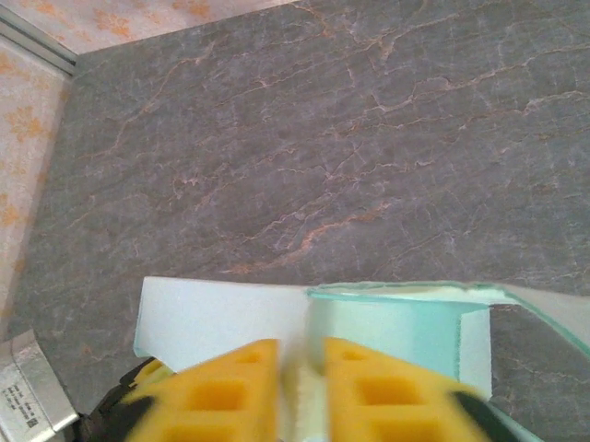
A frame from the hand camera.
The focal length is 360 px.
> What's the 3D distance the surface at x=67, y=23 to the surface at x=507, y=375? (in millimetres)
My estimate is 669 millimetres.
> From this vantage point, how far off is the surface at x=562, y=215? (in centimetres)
Roughly 26.1 centimetres.
